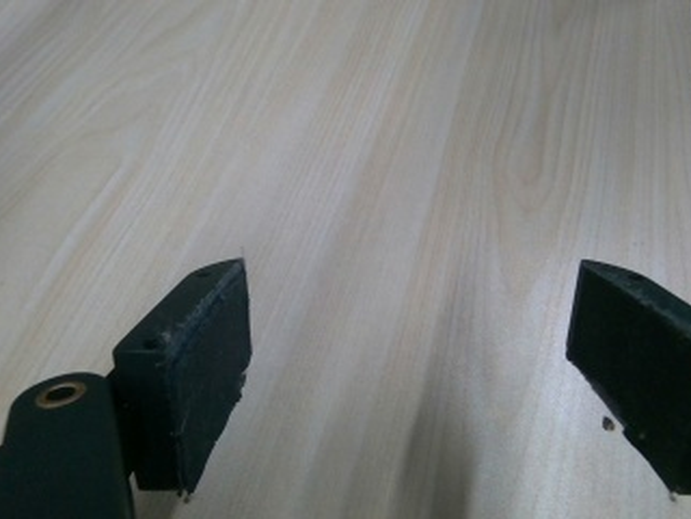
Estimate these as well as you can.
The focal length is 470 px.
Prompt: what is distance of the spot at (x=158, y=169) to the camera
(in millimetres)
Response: 191 millimetres.

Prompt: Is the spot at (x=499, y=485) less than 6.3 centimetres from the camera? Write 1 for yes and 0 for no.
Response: 0

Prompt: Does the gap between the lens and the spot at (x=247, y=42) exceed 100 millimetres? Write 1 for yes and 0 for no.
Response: 1

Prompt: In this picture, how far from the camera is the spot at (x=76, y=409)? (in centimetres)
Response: 6.4 centimetres.

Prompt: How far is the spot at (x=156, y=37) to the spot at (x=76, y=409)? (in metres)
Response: 0.219 metres.

